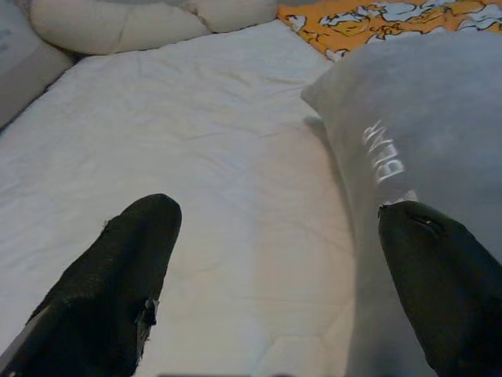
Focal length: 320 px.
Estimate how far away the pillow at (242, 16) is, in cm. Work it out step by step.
Real size ≈ 25.6 cm
Endpoints: (198, 16), (275, 16)
Size in pixels = 275 − 198 = 77 px
Depth = focal length × real size ÷ size in pixels = 320 × 25.6 ÷ 77 = 106.4 cm
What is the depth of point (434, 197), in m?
0.188
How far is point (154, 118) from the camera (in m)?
0.613
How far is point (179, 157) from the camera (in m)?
0.494
